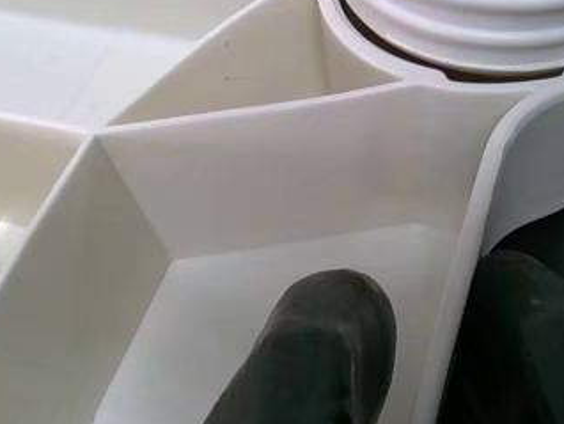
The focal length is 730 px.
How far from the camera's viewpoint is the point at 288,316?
82 millimetres

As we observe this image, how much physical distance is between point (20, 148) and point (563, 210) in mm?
101

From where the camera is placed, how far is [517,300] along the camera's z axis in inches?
3.05

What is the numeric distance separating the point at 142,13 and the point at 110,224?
0.076 meters

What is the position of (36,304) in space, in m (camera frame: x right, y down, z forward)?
(-0.037, 0.014, 0.114)

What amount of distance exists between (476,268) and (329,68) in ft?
0.172

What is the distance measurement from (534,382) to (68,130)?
3.53 inches

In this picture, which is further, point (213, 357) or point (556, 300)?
point (213, 357)

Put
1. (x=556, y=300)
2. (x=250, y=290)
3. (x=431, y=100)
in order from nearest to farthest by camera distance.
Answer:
(x=556, y=300) → (x=431, y=100) → (x=250, y=290)

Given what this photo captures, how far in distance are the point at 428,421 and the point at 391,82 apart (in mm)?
55

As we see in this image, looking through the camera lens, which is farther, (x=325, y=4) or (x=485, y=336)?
(x=325, y=4)

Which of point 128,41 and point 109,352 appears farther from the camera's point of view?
point 128,41

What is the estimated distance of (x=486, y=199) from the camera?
9.5cm

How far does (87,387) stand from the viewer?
0.428ft

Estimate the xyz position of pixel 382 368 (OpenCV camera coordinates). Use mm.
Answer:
(13, 20, 89)

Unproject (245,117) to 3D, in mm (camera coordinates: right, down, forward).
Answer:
(-5, -14, 113)

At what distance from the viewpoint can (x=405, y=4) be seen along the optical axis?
0.338 feet

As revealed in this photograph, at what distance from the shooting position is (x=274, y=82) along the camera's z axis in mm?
133

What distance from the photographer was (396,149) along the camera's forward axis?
4.56 inches

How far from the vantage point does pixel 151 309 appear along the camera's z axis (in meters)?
0.144

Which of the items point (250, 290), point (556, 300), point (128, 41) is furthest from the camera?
point (128, 41)

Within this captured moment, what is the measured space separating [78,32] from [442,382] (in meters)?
0.154

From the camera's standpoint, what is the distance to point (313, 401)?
2.51 inches
